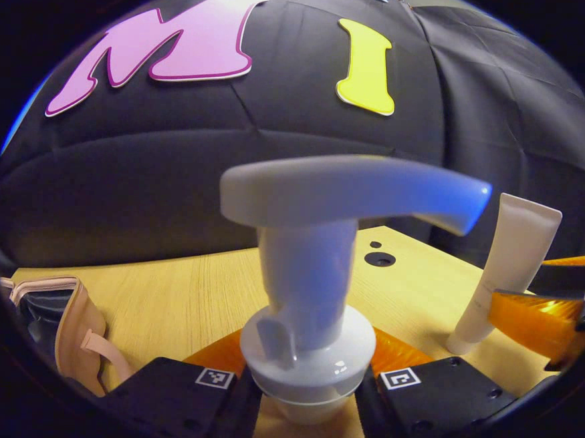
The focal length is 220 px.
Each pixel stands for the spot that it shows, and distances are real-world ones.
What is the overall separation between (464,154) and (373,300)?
570mm

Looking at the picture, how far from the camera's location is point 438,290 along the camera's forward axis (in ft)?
0.841

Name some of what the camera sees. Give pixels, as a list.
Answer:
- pump bottle (307, 296)
- tube (507, 275)

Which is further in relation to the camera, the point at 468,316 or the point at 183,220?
the point at 183,220

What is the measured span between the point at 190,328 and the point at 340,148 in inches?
15.28

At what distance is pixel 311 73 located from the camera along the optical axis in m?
0.284

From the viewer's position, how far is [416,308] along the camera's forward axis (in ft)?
0.743

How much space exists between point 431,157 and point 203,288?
62.2 cm

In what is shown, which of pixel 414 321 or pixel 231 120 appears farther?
pixel 231 120

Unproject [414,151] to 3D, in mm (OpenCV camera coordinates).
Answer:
(292, -192, 443)

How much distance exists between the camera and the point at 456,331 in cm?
13.7

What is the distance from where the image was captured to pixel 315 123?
325 millimetres

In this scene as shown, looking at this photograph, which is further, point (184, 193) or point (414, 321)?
point (184, 193)

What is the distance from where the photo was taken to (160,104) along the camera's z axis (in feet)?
0.722

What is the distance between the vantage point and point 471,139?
441 millimetres

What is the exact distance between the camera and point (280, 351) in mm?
66

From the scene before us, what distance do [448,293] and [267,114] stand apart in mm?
414

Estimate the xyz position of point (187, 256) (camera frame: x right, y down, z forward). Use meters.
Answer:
(-0.192, 0.075, 0.356)
